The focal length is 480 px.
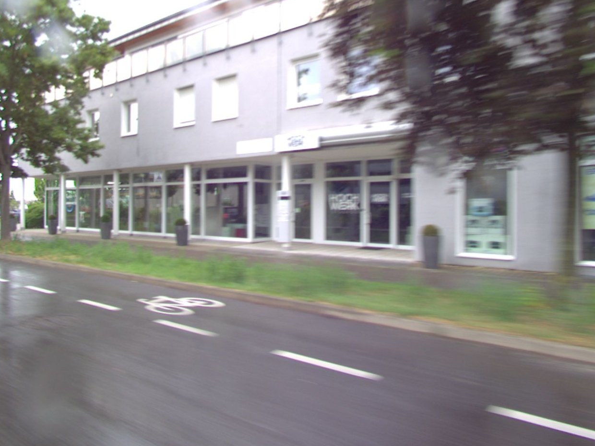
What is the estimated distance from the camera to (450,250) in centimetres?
1223

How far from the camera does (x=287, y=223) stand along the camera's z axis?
1529cm

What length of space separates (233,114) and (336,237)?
5.75 meters

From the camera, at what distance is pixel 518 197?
44.3ft

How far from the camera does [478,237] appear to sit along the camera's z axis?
39.5 feet

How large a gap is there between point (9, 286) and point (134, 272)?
9.55 meters

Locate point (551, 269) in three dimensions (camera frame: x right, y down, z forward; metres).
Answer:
(5.47, 0.96, 10.93)

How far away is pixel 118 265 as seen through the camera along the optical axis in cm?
1080

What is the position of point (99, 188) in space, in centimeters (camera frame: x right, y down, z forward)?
(-1097, -184, 2567)

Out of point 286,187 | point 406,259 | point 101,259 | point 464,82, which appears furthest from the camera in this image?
point 286,187

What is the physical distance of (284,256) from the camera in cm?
1519

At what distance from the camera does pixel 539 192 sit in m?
11.0

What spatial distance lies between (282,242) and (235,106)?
5.12 meters

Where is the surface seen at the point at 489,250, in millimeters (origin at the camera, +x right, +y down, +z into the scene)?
(4566, 628, 11961)

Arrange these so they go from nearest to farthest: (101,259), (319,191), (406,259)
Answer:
(101,259) → (406,259) → (319,191)

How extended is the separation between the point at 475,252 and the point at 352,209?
17.0 feet

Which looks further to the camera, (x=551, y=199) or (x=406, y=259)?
(x=406, y=259)

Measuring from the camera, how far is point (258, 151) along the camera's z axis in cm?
1586

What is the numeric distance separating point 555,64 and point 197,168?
15439 mm

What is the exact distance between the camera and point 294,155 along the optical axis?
49.2ft

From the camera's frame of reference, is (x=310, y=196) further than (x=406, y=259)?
Yes

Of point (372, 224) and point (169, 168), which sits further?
point (169, 168)

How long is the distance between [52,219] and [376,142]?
2360 cm
